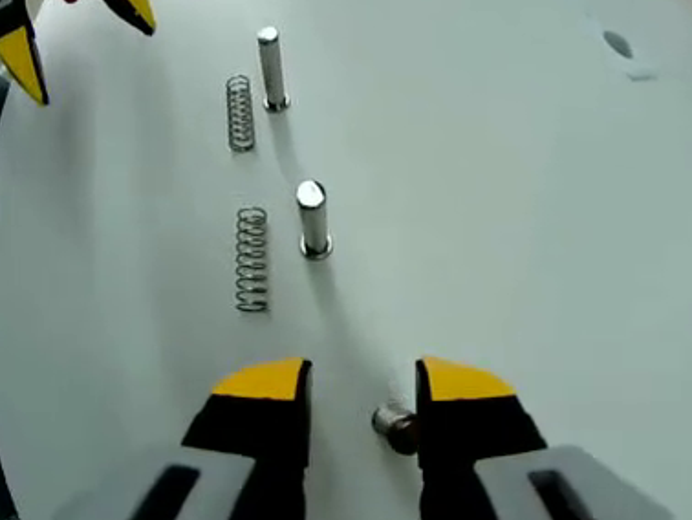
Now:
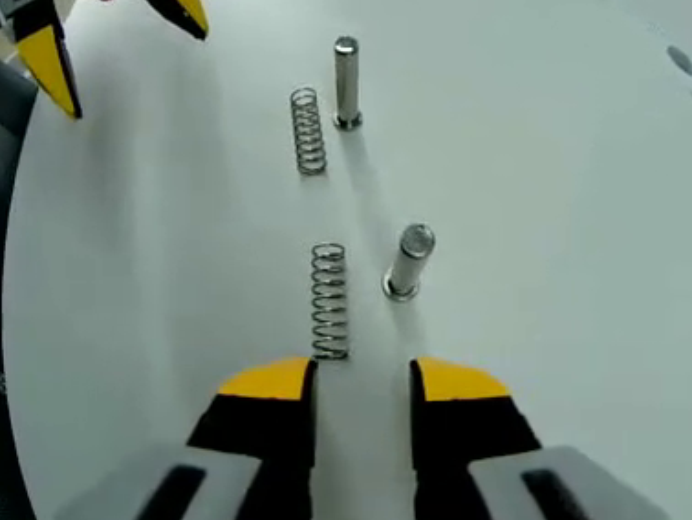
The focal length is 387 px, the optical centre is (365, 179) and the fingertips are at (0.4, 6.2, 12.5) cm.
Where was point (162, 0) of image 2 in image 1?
[117, 3]
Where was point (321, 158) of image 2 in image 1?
[251, 137]
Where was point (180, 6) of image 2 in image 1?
[132, 7]
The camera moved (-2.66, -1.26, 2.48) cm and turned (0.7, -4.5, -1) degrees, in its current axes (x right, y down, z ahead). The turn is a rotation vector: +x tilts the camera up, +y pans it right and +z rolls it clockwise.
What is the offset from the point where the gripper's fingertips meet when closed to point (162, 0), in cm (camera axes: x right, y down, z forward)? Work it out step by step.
Match in image 1: (117, 3)
Lens distortion: too large to triangulate
Depth by eye ≈ 15.3 cm
Right of the camera ≈ -9.8 cm
Down from the camera ≈ -8.6 cm
Offset = (right, down, depth) - fingertips = (-9.8, -8.6, 15.3) - (0.4, 6.2, 12.5) = (-10.2, -14.8, 2.8) cm
Would closing now pinch that exact spot? no
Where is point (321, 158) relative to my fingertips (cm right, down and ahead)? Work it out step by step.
Match in image 1: (251, 137)
Lens distortion: too large to triangulate
Depth by eye ≈ 20.6 cm
Right of the camera = (x - centre x) · depth / focal length = (321 - 365) · 20.6 / 387 = -2.3 cm
Down from the camera = (y - centre y) · depth / focal length = (158 - 179) · 20.6 / 387 = -1.1 cm
Offset = (right, down, depth) - fingertips = (-2.3, -1.1, 20.6) - (0.4, 6.2, 12.5) = (-2.7, -7.3, 8.1) cm
Would closing now pinch that exact spot? no
